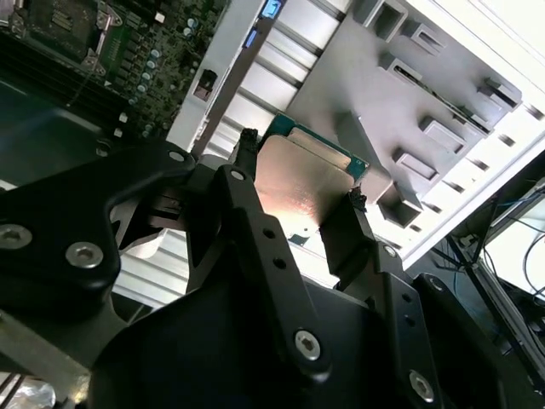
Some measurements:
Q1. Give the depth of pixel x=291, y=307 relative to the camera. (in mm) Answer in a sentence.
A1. From the lens, pixel x=291, y=307 is about 68 millimeters away.

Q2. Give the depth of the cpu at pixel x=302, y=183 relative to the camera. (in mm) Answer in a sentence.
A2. From the lens, the cpu at pixel x=302, y=183 is about 143 millimeters away.

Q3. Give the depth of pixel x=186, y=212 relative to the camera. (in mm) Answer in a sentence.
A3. From the lens, pixel x=186, y=212 is about 105 millimeters away.

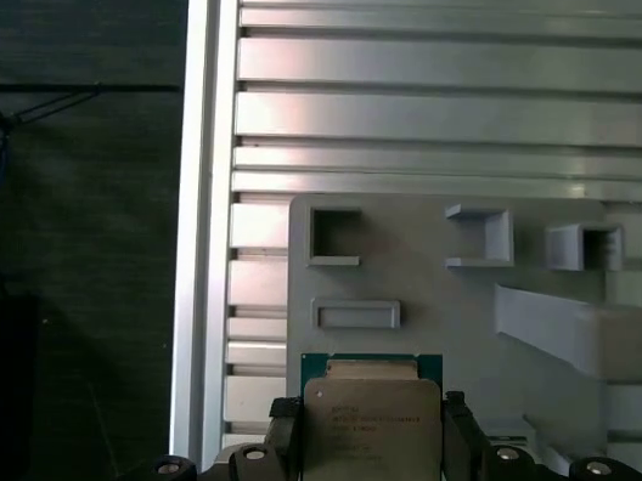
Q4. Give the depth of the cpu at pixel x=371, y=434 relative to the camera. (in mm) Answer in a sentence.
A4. From the lens, the cpu at pixel x=371, y=434 is about 150 millimeters away.

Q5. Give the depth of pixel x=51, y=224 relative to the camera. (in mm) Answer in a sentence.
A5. From the lens, pixel x=51, y=224 is about 1224 millimeters away.

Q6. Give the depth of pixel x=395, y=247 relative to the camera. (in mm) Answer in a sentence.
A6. From the lens, pixel x=395, y=247 is about 329 millimeters away.

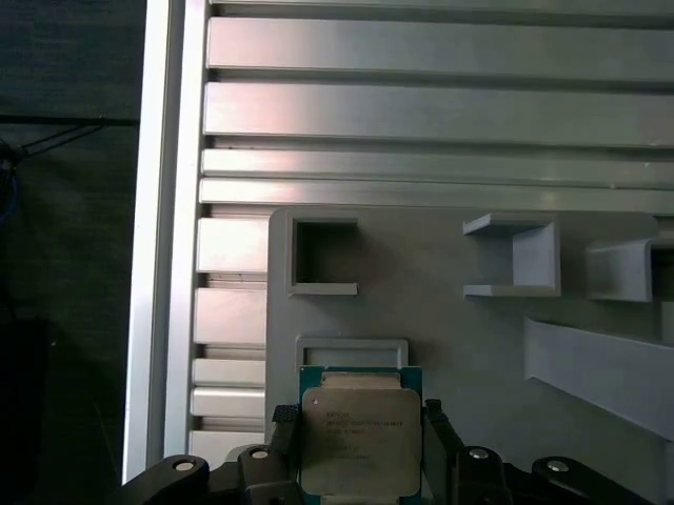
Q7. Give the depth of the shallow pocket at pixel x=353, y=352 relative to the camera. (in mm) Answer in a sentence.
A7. From the lens, the shallow pocket at pixel x=353, y=352 is about 216 millimeters away.

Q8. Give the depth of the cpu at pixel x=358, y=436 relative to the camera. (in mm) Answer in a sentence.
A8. From the lens, the cpu at pixel x=358, y=436 is about 148 millimeters away.

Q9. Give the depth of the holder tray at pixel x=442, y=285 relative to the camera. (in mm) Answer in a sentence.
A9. From the lens, the holder tray at pixel x=442, y=285 is about 229 millimeters away.

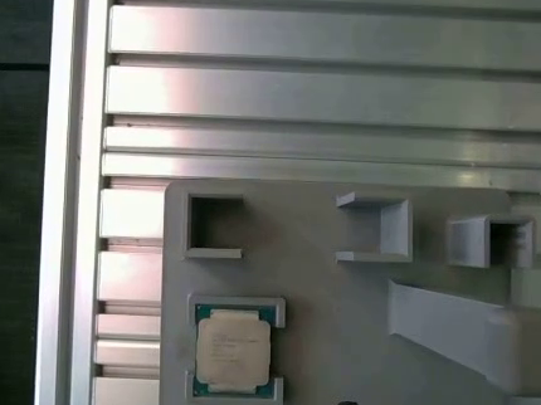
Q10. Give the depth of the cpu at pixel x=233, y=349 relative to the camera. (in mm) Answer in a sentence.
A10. From the lens, the cpu at pixel x=233, y=349 is about 289 millimeters away.

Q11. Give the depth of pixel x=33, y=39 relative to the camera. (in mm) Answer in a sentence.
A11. From the lens, pixel x=33, y=39 is about 1158 millimeters away.

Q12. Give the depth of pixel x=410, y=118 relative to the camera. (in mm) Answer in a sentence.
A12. From the lens, pixel x=410, y=118 is about 335 millimeters away.

